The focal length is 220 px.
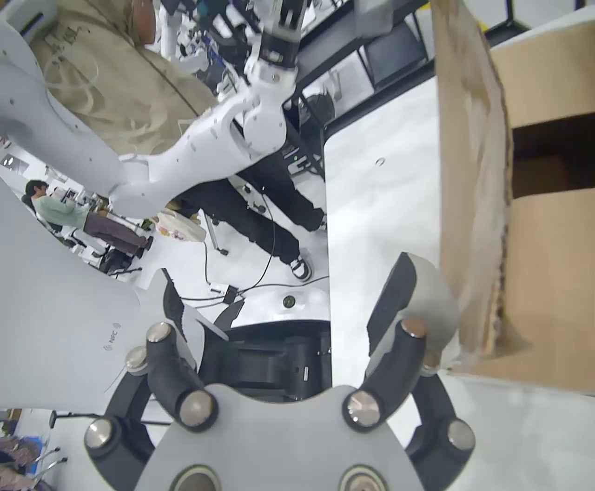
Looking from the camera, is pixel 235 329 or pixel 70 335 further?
pixel 235 329

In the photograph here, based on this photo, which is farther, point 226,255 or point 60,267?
point 226,255

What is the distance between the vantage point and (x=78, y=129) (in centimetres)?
35.2

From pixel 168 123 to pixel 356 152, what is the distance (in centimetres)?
56.1

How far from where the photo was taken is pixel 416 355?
6.7 cm

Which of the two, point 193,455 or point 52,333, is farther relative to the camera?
point 52,333

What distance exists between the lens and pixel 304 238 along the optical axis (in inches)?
54.71

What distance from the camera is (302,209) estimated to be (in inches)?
44.91

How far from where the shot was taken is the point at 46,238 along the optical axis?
29.8cm

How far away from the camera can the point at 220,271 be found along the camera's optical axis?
1.81 metres

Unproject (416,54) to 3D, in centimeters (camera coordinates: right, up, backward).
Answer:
(84.9, 128.7, -130.2)

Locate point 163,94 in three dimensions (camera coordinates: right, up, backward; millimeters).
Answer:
(-357, 472, -634)

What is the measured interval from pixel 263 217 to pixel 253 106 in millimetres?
738

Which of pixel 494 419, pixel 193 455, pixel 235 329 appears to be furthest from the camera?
pixel 235 329

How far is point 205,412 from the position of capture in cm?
5.9

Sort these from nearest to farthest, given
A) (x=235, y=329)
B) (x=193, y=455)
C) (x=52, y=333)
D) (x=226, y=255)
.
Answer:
(x=193, y=455)
(x=52, y=333)
(x=235, y=329)
(x=226, y=255)

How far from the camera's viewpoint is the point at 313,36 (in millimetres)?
743

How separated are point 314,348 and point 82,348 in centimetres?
66.5

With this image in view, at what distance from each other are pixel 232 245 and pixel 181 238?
40.5 cm

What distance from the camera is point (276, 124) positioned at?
37.8cm

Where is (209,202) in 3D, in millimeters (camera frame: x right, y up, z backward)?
(-299, 194, -879)

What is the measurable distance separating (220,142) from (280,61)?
160 millimetres

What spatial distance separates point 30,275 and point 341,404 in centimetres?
39.2
